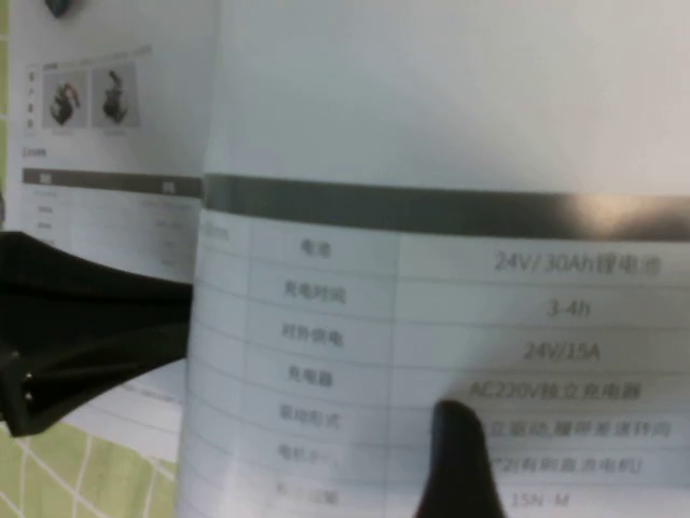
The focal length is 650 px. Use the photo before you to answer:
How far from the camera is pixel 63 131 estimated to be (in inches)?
10.74

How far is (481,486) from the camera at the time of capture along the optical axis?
87 mm

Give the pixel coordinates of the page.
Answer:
(431,271)

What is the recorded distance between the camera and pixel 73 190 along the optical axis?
27.2 cm

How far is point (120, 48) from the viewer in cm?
24.4

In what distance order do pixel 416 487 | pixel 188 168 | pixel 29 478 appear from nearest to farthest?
1. pixel 416 487
2. pixel 188 168
3. pixel 29 478

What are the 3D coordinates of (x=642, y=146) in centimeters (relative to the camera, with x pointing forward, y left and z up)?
(13.6, -6.4, 2.5)

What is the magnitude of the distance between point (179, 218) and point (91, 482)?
0.146 meters

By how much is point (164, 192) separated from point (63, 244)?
0.228ft

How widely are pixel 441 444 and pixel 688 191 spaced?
79 mm

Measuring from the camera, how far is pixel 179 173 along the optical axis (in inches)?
9.16

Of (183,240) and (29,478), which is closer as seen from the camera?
(183,240)

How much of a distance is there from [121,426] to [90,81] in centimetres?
14.1

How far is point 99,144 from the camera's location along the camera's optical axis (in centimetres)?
25.9

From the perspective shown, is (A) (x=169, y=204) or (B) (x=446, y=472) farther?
(A) (x=169, y=204)

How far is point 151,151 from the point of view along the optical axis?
240 mm

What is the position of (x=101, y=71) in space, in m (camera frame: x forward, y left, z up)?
(0.253, 0.090, 0.076)

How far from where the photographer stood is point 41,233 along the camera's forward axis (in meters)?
0.289
